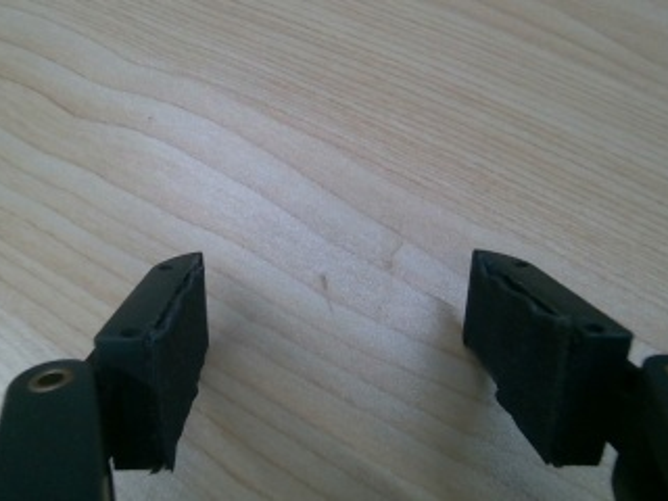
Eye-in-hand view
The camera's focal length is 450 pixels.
Question: Does pixel <59, 57> lie beyond 300mm of the camera? Answer yes or no.
Answer: no

Question: Depth of pixel <403, 391> from the viewer? Answer in mm. Roughly is fine. Use a full sentence.
Answer: Pixel <403, 391> sits 103mm from the camera.

Question: what's the gap in depth from pixel <401, 406> to pixel <558, 180>
Answer in mm. Roughly is fine. Use a full sentence.
Answer: The depth gap between pixel <401, 406> and the farther pixel <558, 180> is 30mm.

Question: How far does the camera sit from pixel <199, 101>? Answer in mm. Roughly is fine. Use a full sentence.
Answer: In this image, the depth of pixel <199, 101> is roughly 139mm.

Question: what is distance of pixel <451, 191> to the camera
Answer in mm. Roughly is fine. Use a full sentence.
Answer: The distance between the lens and pixel <451, 191> is 128mm.

Question: How far is pixel <387, 426> from where the picture was taken? Answer in mm. Roughly is fine. Use a full sentence.
Answer: Pixel <387, 426> has a depth from the camera of 99mm.

